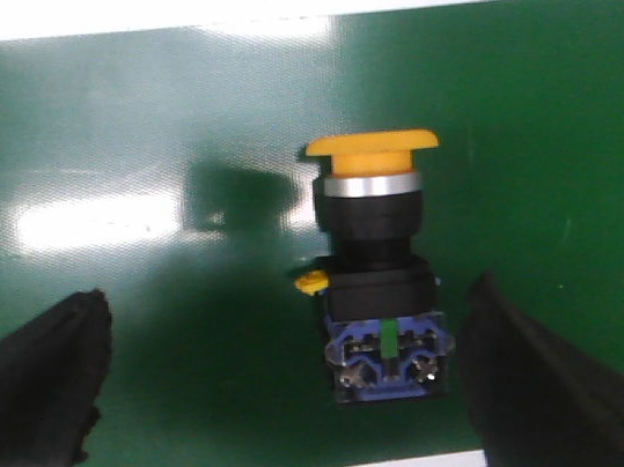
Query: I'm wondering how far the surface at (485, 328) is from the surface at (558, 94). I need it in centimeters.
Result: 12.4
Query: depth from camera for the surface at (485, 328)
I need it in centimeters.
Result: 10.2
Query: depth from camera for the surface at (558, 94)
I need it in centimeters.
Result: 19.5
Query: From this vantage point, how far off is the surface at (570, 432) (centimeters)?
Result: 7.8
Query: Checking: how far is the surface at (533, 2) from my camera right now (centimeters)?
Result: 19.2
